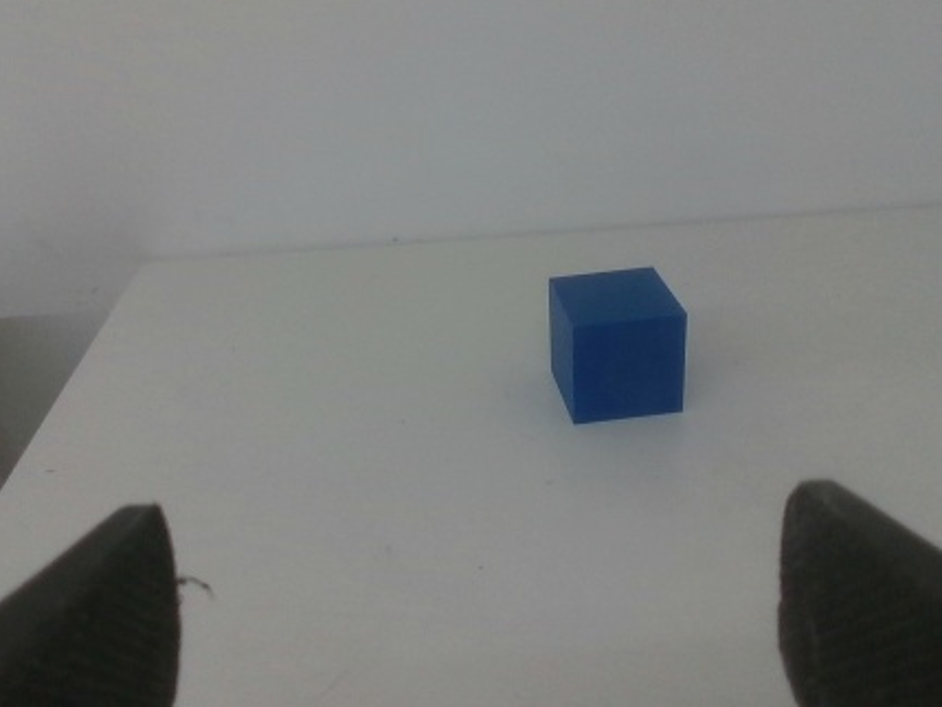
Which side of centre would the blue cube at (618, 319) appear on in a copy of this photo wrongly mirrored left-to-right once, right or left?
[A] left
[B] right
[A] left
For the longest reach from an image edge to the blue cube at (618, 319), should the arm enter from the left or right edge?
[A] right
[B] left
[B] left
